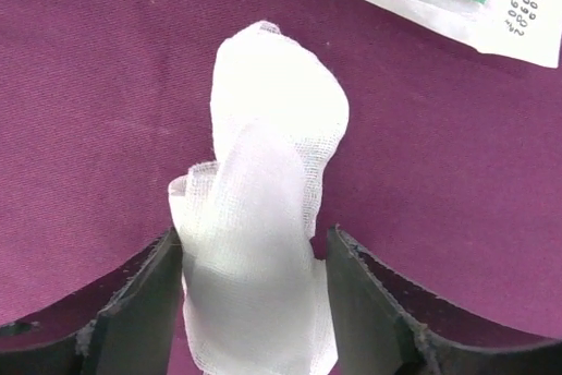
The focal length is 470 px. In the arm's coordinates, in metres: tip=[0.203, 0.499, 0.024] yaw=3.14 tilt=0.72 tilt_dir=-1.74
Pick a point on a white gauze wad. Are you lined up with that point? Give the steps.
White gauze wad: pixel (245, 196)
Spot straight below the gripper: (252, 239)
Offset right in the picture ≈ -0.004 m
Offset up in the picture ≈ 0.018 m
Picture right, in the arm's axes = (cos(yaw), sin(yaw)) = (cos(3.14), sin(3.14)) = (-1.000, 0.002)
Picture up, in the arm's axes = (-sin(yaw), cos(yaw)) = (-0.002, -1.000)
Move = offset right × picture right + offset up × picture up = -0.004 × (-1.000, 0.002) + 0.018 × (-0.002, -1.000) = (0.004, -0.018) m
New position = tip + move = (0.203, 0.499) + (0.004, -0.018) = (0.207, 0.481) m
Length of the move = √(0.004² + (-0.018)²) = 0.018 m
Lined up (within 0.02 m)? 0.018 < 0.02, so yes
